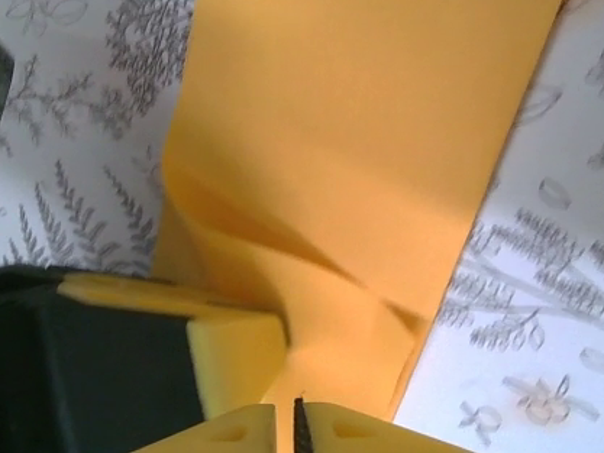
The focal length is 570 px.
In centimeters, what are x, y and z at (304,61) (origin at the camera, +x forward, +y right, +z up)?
(14.5, 0.1, 4.2)

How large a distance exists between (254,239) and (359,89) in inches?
2.15

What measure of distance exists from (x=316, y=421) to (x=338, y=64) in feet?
0.29

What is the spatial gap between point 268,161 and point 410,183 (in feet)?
0.14

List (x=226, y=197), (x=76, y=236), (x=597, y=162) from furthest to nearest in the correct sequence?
(x=76, y=236) > (x=226, y=197) > (x=597, y=162)

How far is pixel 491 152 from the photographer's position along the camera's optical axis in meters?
0.12

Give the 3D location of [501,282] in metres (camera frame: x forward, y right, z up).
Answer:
(0.130, 0.045, -0.013)

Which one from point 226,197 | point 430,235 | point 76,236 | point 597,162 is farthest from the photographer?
point 76,236

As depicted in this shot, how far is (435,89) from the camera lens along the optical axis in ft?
0.42

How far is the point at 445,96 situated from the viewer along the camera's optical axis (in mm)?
127

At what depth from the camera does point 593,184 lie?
0.377 ft

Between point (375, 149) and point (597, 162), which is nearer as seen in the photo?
point (597, 162)

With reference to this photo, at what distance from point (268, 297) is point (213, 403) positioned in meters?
0.04

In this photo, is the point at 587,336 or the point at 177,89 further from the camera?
the point at 177,89

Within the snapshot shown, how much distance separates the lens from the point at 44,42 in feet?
0.66

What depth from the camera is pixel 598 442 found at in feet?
0.41

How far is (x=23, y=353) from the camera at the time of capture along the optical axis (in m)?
0.12

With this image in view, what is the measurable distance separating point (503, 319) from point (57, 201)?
171 millimetres

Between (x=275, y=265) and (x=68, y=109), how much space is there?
0.338 feet

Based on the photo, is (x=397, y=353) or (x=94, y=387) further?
(x=397, y=353)

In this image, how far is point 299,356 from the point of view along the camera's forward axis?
16.8 cm

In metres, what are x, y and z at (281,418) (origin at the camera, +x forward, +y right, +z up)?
(0.178, -0.006, -0.060)

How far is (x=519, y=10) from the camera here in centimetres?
11.5
